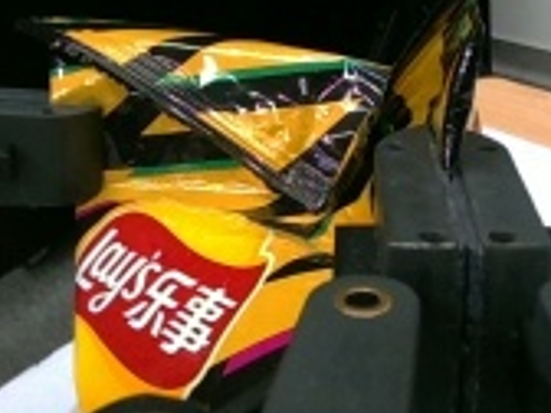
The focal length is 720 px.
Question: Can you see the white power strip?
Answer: No.

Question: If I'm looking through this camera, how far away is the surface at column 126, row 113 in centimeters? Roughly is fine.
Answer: Somewhere near 18 cm.

